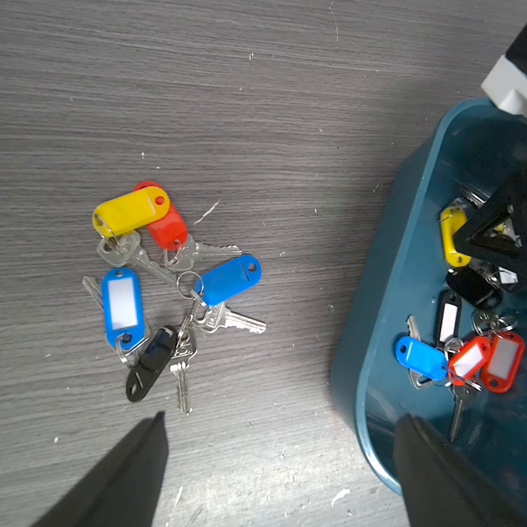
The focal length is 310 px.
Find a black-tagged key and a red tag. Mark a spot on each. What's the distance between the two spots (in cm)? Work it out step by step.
Black-tagged key: pixel (153, 360), depth ≈ 18.9 cm
Red tag: pixel (168, 231), depth ≈ 20.6 cm
Offset across the image ≈ 7.7 cm
Depth offset = 20.6 − 18.9 = 1.7 cm
Straight-line distance = √(offset across the image² + depth offset²) = √(7.7² + 1.7²) = 7.9 cm
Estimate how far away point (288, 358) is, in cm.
22.3
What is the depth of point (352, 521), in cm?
22.1
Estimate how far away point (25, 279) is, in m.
0.188
